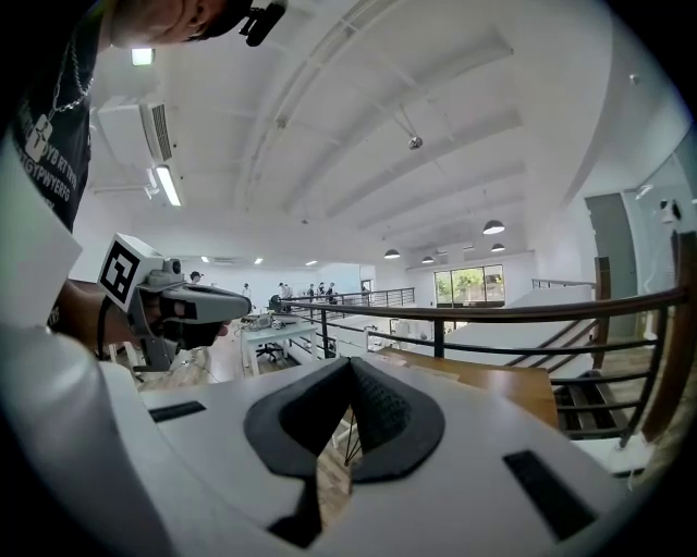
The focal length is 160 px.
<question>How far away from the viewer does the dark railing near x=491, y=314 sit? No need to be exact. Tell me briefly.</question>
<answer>I'd estimate 73cm.</answer>
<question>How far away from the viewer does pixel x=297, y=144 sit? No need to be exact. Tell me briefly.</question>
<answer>I'd estimate 247cm.</answer>
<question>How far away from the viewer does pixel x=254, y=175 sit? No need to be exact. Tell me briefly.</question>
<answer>I'd estimate 270cm.</answer>
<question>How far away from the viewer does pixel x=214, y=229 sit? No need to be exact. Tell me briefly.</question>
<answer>I'd estimate 390cm.</answer>
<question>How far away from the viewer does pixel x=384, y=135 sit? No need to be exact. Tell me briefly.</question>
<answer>I'd estimate 243cm.</answer>
